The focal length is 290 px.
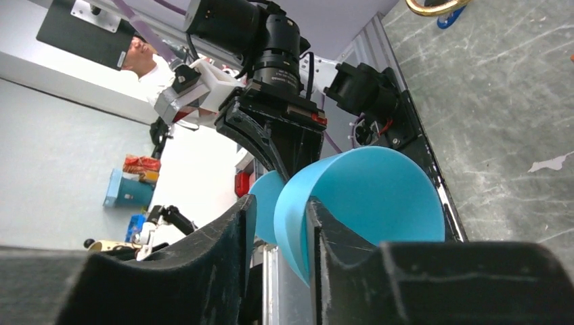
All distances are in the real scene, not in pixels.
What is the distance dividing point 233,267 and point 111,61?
0.994 m

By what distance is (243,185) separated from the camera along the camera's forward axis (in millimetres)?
2754

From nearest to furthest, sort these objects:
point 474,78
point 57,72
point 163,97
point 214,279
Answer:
point 214,279
point 163,97
point 474,78
point 57,72

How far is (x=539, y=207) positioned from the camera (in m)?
0.345

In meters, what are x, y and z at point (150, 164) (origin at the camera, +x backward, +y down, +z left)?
(-2.767, 0.029, 1.340)

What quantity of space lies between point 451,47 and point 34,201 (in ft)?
10.035

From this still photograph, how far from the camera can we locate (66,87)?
9.162 feet

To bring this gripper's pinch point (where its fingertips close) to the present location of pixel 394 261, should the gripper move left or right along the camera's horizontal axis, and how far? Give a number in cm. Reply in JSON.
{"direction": "right", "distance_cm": 1.7}

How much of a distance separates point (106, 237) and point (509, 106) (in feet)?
9.471

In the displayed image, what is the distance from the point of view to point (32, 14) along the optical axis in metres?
2.772

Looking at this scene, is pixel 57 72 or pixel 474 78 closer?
pixel 474 78

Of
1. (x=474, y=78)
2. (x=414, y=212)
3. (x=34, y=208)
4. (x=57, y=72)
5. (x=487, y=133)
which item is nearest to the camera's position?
(x=414, y=212)

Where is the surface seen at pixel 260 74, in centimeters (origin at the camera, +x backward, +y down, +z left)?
(-29.9, -8.8, 3.2)

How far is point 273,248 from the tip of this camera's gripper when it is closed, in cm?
73.5

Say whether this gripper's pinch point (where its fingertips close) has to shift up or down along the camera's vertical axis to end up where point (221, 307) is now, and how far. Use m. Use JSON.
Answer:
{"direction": "down", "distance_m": 0.017}

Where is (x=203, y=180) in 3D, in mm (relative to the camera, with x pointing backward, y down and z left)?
(-2882, 190, 872)

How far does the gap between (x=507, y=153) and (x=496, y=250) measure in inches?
17.60

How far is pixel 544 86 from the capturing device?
377mm

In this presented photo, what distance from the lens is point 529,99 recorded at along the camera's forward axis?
38.7cm

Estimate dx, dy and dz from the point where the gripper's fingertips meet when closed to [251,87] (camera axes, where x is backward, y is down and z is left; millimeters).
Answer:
(-108, -83, 30)

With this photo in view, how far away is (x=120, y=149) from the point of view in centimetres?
290.1

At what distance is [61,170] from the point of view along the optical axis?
2555 millimetres

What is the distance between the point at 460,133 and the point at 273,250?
576 mm

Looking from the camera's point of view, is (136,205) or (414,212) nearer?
(414,212)

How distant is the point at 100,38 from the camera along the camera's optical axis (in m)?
0.856

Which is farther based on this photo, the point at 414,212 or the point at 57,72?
the point at 57,72

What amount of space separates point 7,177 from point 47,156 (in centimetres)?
30.7
